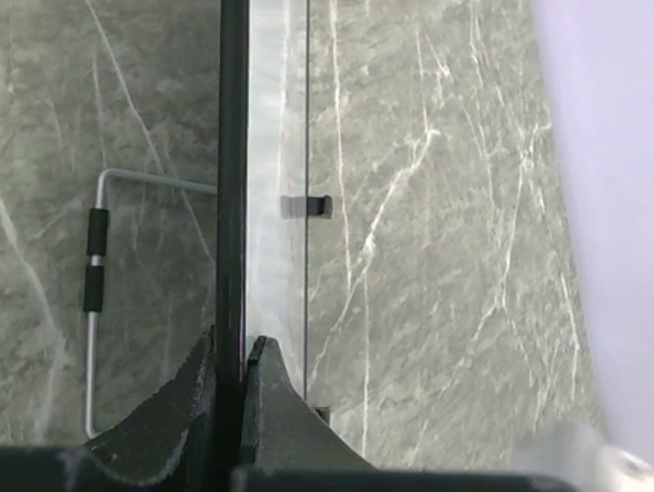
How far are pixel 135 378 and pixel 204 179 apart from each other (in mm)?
133

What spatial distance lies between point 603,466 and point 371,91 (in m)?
0.392

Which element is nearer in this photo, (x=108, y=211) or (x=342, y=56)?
(x=108, y=211)

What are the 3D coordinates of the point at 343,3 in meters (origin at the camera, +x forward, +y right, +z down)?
(0.490, 0.012, -0.194)

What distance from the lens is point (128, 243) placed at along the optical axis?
1.113 ft

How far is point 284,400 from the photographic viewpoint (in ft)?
0.321

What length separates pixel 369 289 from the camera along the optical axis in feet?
1.606

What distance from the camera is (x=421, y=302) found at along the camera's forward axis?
53.7 cm

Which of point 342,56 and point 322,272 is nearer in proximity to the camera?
point 322,272

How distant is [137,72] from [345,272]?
21.4cm

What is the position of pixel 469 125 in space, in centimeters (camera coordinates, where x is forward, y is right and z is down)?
(61.3, 14.0, -11.9)

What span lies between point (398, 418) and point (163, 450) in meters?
0.453

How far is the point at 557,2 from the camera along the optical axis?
753 mm

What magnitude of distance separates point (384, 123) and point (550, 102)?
320 millimetres

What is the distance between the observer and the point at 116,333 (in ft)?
1.080

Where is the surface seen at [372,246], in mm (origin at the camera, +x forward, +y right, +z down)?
(495, 36, 1)

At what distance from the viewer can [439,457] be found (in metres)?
0.542

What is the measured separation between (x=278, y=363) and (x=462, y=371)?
1.603 feet

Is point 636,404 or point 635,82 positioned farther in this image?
point 636,404

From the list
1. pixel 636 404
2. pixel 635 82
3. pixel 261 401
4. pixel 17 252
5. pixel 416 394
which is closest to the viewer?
pixel 261 401

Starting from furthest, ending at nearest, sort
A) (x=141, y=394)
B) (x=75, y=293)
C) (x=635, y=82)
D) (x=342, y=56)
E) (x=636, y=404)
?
(x=636, y=404), (x=635, y=82), (x=342, y=56), (x=141, y=394), (x=75, y=293)

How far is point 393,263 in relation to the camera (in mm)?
514

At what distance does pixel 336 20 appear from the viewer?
483 millimetres
